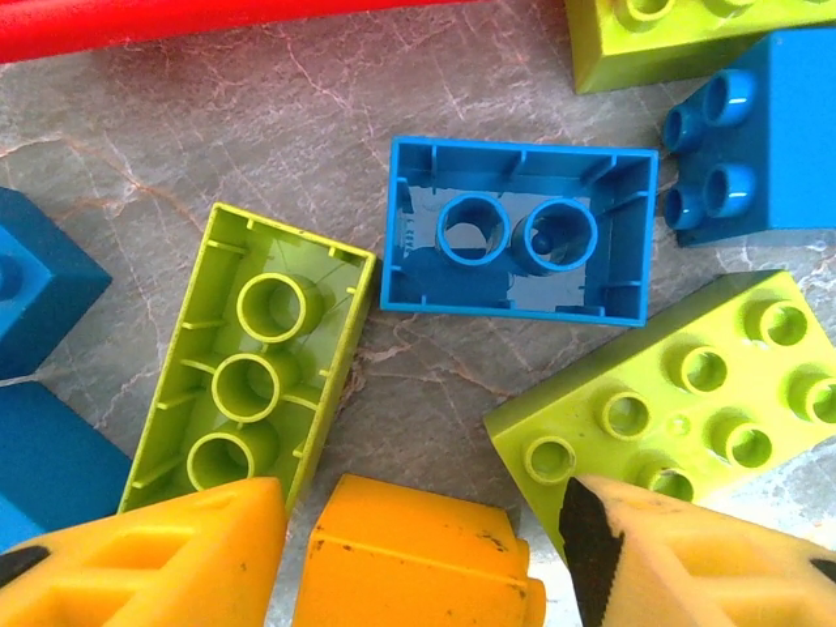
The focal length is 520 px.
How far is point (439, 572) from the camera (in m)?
0.08
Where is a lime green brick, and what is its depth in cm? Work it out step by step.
Pixel: (700, 399)
Opposite edges: (528, 500), (821, 330)
Apparent size = sqrt((821 - 528)^2 + (500 - 330)^2) = 339 px
True size: about 6.2 cm
Distance = focal length * true size / apparent size = 520 * 6.2 / 339 = 9.5 cm
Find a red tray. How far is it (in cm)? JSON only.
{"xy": [35, 26], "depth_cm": 8.7}
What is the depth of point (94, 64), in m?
0.12
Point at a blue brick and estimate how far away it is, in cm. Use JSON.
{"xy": [503, 229], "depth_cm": 9.4}
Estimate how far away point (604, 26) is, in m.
0.09
